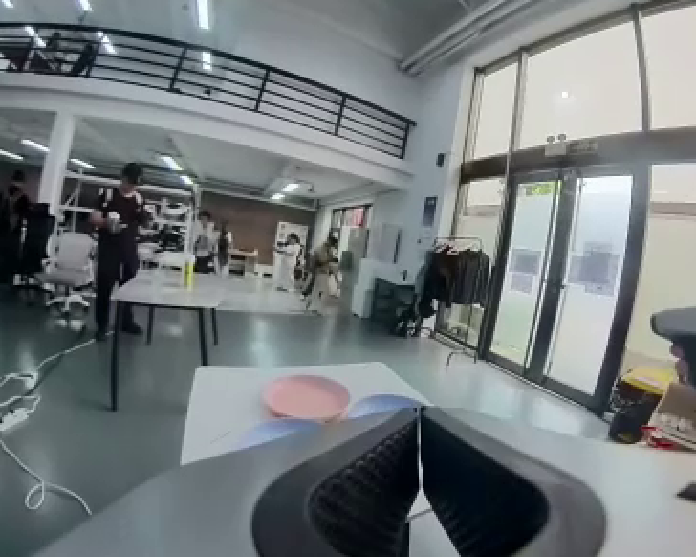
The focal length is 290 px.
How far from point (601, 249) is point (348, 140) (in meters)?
3.850

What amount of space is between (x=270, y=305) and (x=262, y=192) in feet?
10.757

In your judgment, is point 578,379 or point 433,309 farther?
point 433,309

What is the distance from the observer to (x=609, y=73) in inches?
77.13

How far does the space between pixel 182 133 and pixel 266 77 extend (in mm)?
1519

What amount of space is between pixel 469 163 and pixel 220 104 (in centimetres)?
370.1

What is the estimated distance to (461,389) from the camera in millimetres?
2594

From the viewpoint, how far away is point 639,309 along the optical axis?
177.1cm

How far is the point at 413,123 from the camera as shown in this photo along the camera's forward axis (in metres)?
4.902

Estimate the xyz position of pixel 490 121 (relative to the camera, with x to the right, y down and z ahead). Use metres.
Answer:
(2.086, -2.428, 3.704)

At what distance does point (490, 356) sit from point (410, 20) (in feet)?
19.745

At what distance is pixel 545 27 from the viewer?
2467mm

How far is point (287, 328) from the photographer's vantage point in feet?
12.955

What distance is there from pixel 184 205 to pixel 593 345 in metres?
5.387

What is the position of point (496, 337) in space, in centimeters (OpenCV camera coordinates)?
(184.3, 77.5, 330.1)

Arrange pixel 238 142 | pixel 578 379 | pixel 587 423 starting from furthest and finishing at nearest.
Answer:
pixel 238 142 > pixel 578 379 > pixel 587 423

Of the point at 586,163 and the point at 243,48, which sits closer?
the point at 586,163

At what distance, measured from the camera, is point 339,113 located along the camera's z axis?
449.2cm

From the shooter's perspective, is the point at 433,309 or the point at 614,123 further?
the point at 433,309

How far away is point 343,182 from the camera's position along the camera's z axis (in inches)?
237.82

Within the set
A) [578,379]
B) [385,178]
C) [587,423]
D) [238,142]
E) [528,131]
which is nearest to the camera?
[587,423]

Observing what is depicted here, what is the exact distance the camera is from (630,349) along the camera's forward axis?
5.955ft

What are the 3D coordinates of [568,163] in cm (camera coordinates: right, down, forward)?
(240.1, -130.0, 247.8)
